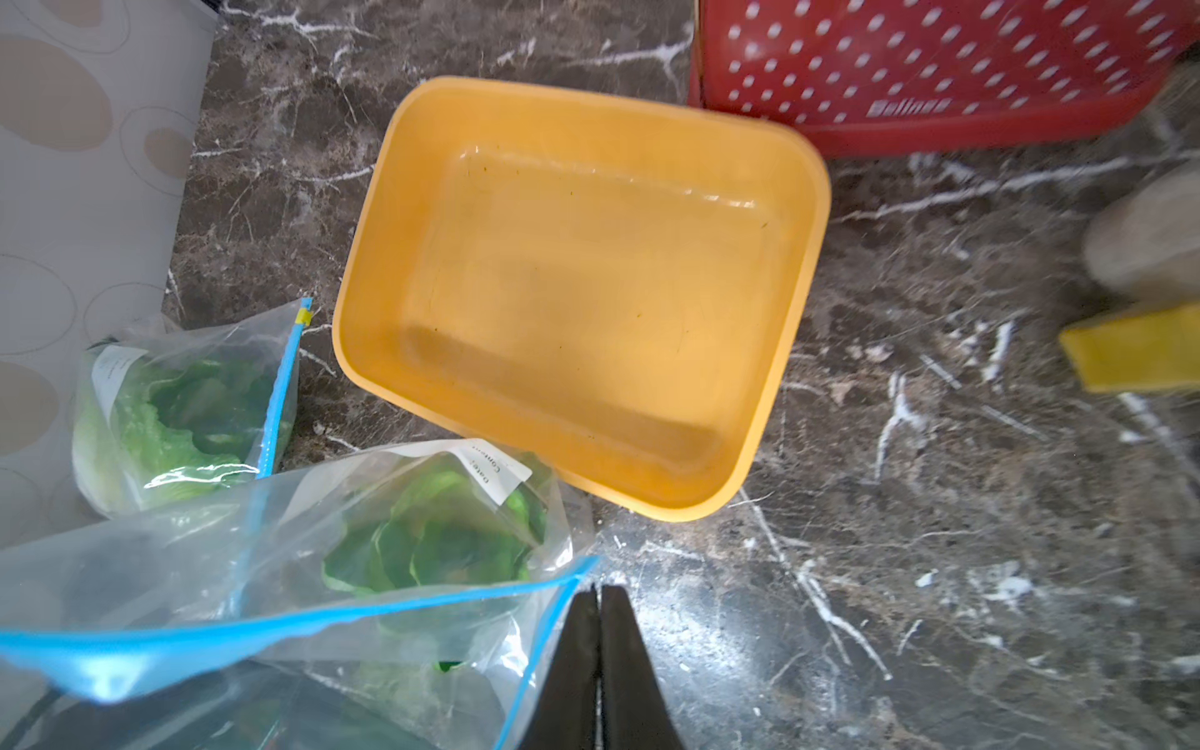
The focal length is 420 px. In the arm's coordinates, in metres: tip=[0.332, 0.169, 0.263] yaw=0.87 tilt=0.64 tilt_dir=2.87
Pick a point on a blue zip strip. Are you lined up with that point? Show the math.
Blue zip strip: at (277, 402)
Going straight down, the gripper lands at: (689, 480)
Error right in the image ≈ -0.339 m
Error up in the image ≈ 0.053 m
Image right, in the arm's axes = (cos(yaw), sin(yaw)) = (cos(0.87), sin(0.87)) = (0.645, 0.764)
Image up, in the arm's axes = (-sin(yaw), cos(yaw)) = (-0.764, 0.645)
Move = error right × image right + error up × image up = -0.339 × (0.645, 0.764) + 0.053 × (-0.764, 0.645) = (-0.259, -0.225) m
Target = tip + move = (0.332, 0.169) + (-0.259, -0.225) = (0.073, -0.056) m
Length of the move = √((-0.259)² + (-0.225)²) = 0.343 m
Lined up (within 0.02 m)? 0.343 ≥ 0.02, so no
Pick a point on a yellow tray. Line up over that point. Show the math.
Yellow tray: at (585, 251)
Going straight down, the gripper lands at: (689, 480)
Error right in the image ≈ -0.088 m
Error up in the image ≈ 0.179 m
Image right, in the arm's axes = (cos(yaw), sin(yaw)) = (cos(0.87), sin(0.87)) = (0.645, 0.764)
Image up, in the arm's axes = (-sin(yaw), cos(yaw)) = (-0.764, 0.645)
Move = error right × image right + error up × image up = -0.088 × (0.645, 0.764) + 0.179 × (-0.764, 0.645) = (-0.194, 0.048) m
Target = tip + move = (0.332, 0.169) + (-0.194, 0.048) = (0.138, 0.217) m
Length of the move = √((-0.194)² + 0.048²) = 0.200 m
Lined up before moving (within 0.02 m)? 0.200 ≥ 0.02, so no
